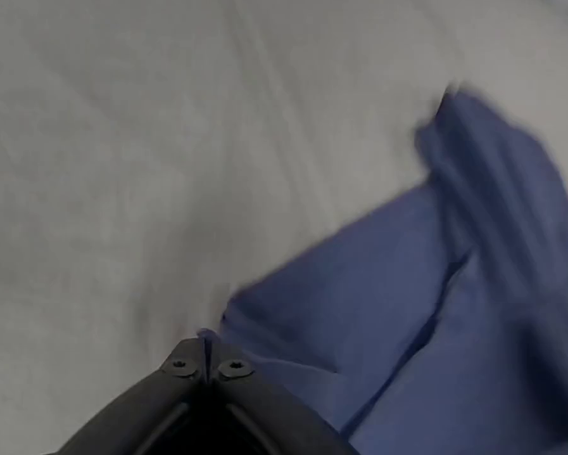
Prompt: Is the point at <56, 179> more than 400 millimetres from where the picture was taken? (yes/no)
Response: no

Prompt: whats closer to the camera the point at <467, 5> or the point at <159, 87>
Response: the point at <159, 87>

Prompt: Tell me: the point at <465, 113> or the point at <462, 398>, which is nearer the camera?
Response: the point at <462, 398>

